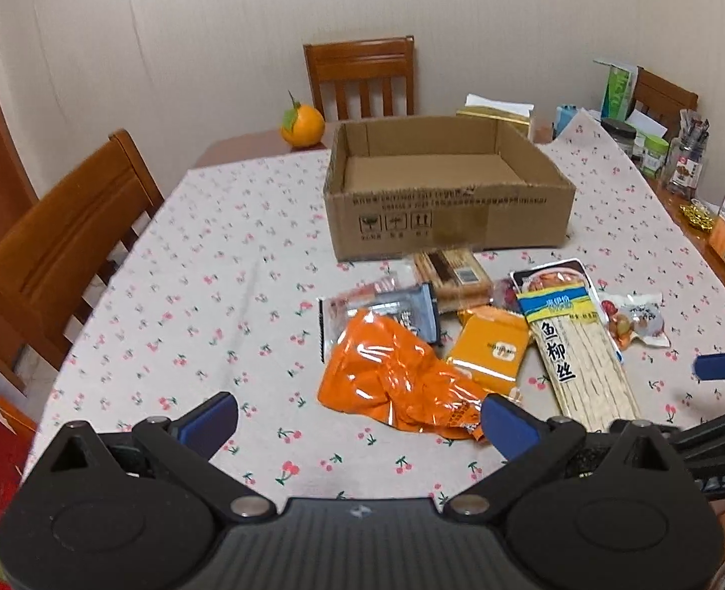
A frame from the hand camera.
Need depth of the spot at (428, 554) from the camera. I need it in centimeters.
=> 4.6 cm
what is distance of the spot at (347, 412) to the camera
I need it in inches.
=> 10.2 in
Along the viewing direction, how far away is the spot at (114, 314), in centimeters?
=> 35.8 cm
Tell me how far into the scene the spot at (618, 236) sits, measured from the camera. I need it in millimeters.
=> 387 mm
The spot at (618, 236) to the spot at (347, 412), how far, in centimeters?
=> 39.2 cm
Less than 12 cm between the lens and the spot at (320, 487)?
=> no
